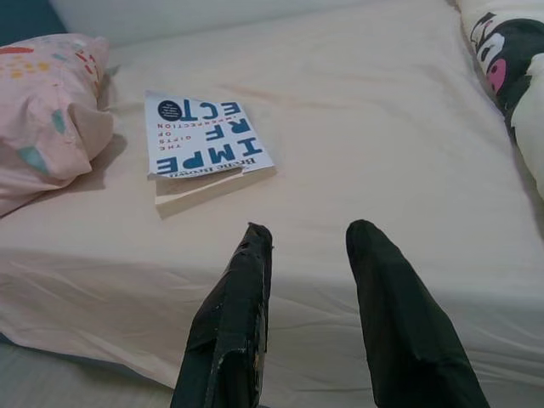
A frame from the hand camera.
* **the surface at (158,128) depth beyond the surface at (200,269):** 13.7 cm
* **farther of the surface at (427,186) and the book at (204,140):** the book at (204,140)
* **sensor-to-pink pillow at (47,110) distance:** 43.9 cm
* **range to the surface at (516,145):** 33.5 cm
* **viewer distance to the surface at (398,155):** 37.6 cm
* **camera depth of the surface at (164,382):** 45.6 cm
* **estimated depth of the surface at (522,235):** 26.6 cm
